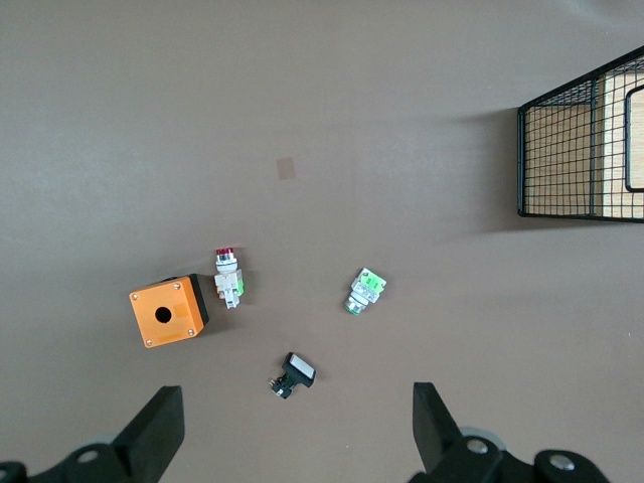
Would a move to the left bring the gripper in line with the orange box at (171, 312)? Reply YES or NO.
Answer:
YES
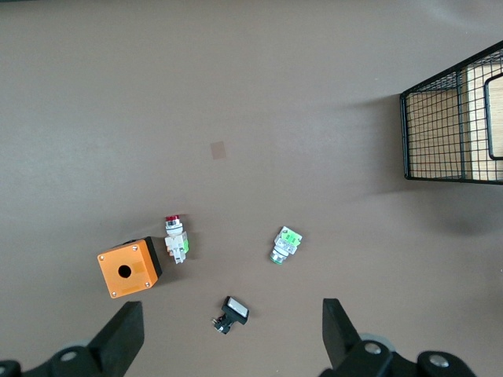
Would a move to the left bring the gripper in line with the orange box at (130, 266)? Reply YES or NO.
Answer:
YES
